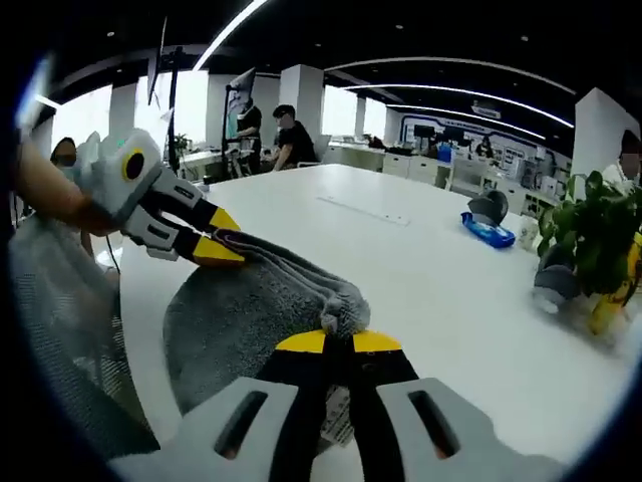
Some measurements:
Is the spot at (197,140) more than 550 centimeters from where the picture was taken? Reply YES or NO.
NO
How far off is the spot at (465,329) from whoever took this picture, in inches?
Looks like 8.4 inches.
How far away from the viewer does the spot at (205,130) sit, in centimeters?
Depth: 351.4 centimeters.
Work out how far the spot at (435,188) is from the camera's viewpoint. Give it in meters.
The camera is 0.927 meters from the spot at (435,188).
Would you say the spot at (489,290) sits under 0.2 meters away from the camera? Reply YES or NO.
NO
